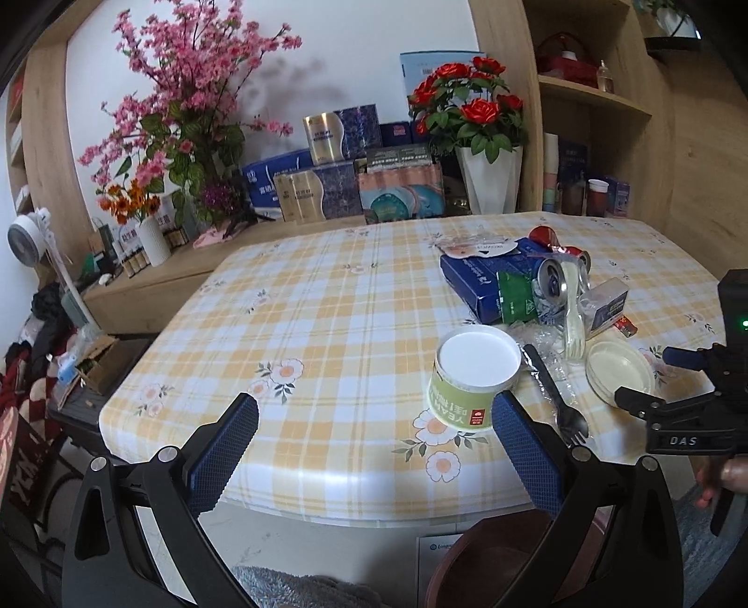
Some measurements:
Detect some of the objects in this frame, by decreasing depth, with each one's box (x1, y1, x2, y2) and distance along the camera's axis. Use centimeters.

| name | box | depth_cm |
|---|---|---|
| white flower vase | [136, 216, 171, 267] | 87.3 |
| blue cardboard box | [242, 149, 313, 219] | 85.9 |
| white flower vase | [457, 147, 523, 215] | 60.1 |
| red artificial flower | [410, 89, 436, 106] | 50.5 |
| red artificial flower | [497, 95, 523, 111] | 48.3 |
| red artificial flower | [461, 99, 499, 125] | 43.7 |
| red artificial flower | [433, 63, 471, 79] | 41.3 |
| blue cardboard box | [440, 238, 558, 324] | 31.9 |
| green snack packet | [497, 272, 537, 325] | 27.3 |
| black plastic fork | [524, 344, 589, 447] | 17.9 |

